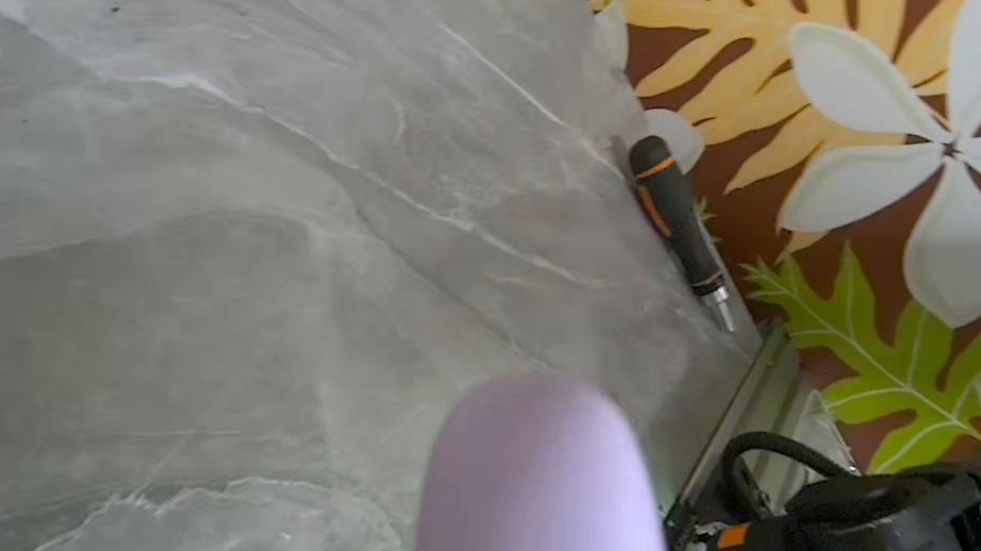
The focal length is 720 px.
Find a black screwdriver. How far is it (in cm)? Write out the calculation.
Pixel: (660, 182)
Edge pixels: (642, 139), (724, 330)
Size in pixels = √((724 - 642)² + (330 - 139)²) = 208 px
Physical size ≈ 15.5 cm
Distance = focal length · physical size / size in pixels = 720 · 15.5 / 208 = 53.7 cm
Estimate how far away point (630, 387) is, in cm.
44.4
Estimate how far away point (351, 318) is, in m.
0.307
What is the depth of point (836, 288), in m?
0.625
